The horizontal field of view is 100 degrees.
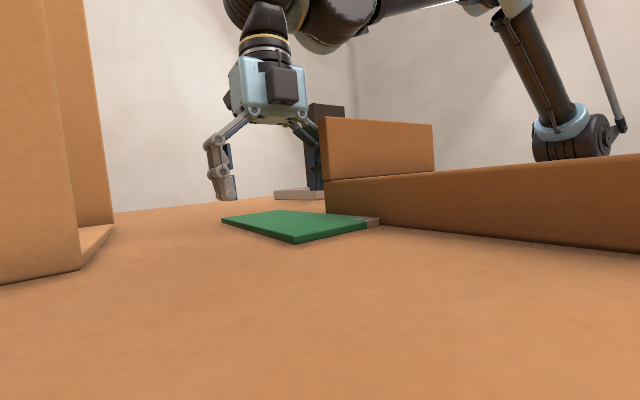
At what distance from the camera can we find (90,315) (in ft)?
0.389

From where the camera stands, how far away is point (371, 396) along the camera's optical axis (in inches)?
2.41

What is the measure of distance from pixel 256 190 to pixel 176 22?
146.4 centimetres

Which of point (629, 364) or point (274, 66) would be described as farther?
point (274, 66)

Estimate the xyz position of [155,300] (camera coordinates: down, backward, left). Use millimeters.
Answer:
(48, -129, 79)

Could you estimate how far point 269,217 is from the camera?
361mm

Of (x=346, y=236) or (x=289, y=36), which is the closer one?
(x=346, y=236)

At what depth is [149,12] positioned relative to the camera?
2009 mm

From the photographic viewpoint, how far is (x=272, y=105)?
0.311 m

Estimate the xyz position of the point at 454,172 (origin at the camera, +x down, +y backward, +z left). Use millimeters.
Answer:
(-21, -202, -101)

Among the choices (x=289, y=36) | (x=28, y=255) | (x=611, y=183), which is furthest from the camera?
(x=289, y=36)

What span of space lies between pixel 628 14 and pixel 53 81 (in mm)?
2297

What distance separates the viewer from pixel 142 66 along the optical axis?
6.521ft

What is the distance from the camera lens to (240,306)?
0.375 ft

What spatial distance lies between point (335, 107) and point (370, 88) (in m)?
2.242

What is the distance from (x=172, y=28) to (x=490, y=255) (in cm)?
268.5

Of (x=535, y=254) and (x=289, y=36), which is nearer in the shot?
(x=535, y=254)

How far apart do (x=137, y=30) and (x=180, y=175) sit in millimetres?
1088

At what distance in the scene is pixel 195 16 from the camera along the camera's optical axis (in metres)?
2.183

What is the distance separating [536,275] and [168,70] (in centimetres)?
255.8

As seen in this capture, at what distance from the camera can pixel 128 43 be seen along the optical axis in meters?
1.940

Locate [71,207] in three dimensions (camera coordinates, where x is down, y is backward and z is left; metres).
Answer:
(0.005, -0.195, 0.181)

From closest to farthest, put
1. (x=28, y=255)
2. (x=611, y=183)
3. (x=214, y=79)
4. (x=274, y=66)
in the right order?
(x=611, y=183) → (x=28, y=255) → (x=274, y=66) → (x=214, y=79)
